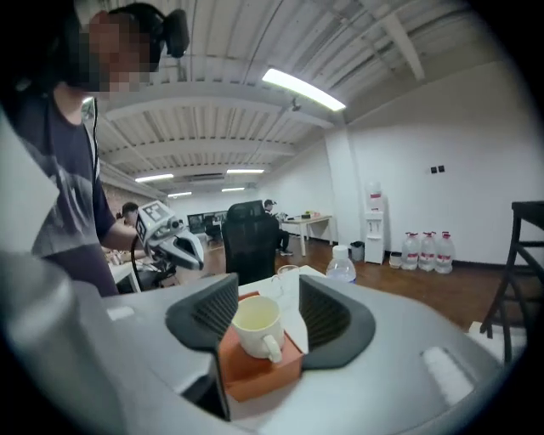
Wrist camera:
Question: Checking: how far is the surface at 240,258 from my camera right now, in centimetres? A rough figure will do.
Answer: 100

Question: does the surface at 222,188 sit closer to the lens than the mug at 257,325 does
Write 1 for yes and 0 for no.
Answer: 0

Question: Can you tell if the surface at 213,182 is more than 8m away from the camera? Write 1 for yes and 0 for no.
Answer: 0

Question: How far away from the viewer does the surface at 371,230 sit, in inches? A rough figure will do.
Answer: 68

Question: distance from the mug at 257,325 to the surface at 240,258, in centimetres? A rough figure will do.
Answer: 82

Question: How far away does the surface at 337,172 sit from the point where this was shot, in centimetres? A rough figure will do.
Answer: 242

